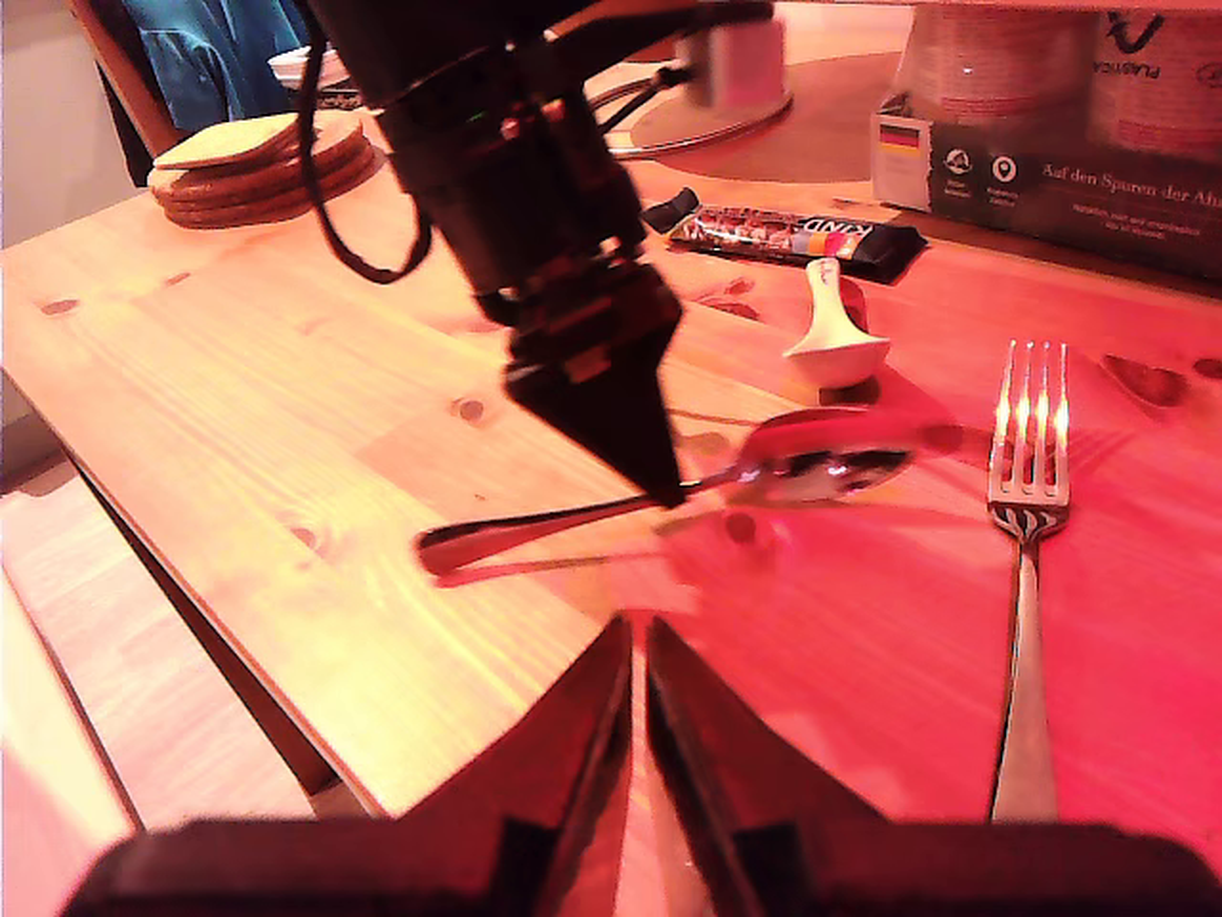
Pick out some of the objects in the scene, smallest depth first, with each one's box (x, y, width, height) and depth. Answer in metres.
1. silver fork: [987, 340, 82, 481], 0.313 m
2. white plastic scoop: [785, 258, 107, 130], 0.355 m
3. white cup: [1088, 11, 134, 151], 0.387 m
4. cardboard box: [873, 13, 349, 266], 0.412 m
5. white cup: [901, 4, 193, 122], 0.448 m
6. round wooden coaster: [155, 113, 141, 55], 0.724 m
7. round wooden coaster: [164, 147, 216, 82], 0.724 m
8. round wooden coaster: [149, 111, 220, 95], 0.769 m

